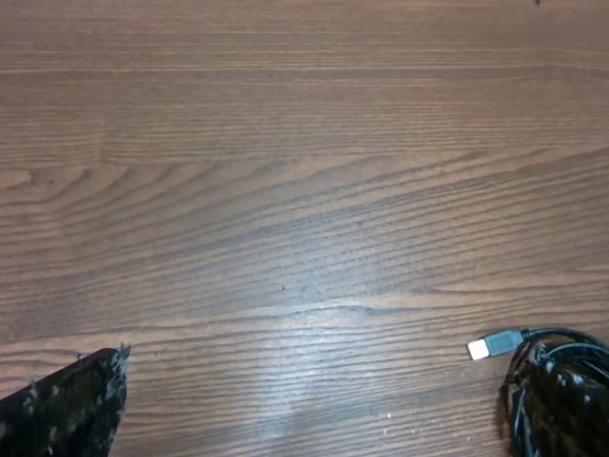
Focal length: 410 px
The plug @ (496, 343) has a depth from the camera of 0.309 m.
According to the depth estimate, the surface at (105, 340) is 0.277 m from the camera.
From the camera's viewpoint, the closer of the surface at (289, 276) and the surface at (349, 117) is the surface at (289, 276).
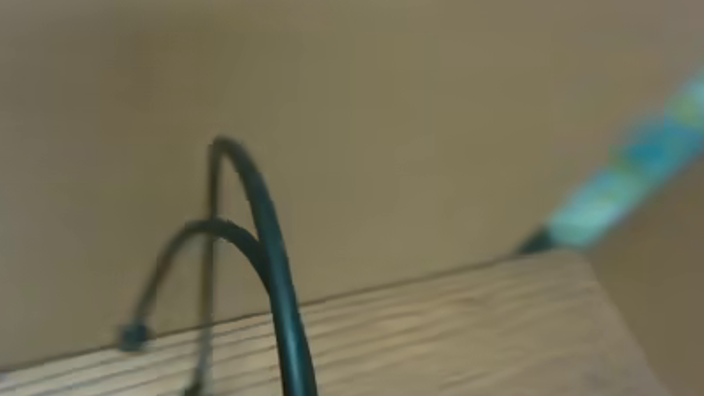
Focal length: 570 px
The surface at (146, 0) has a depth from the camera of 0.179 m.
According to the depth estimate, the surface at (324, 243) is 0.344 m from the camera.
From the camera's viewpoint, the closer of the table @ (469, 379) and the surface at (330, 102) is the surface at (330, 102).
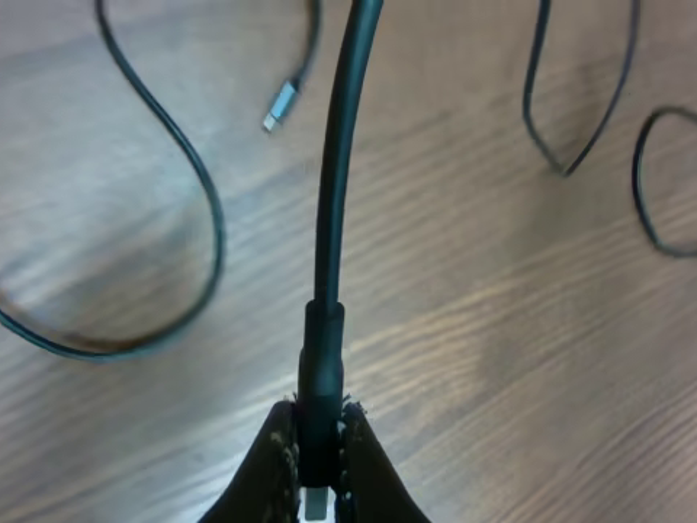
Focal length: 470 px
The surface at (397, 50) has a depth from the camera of 0.308 m.
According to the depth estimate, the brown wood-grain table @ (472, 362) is 0.336 m from the camera.
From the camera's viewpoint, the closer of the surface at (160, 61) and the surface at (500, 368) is the surface at (160, 61).
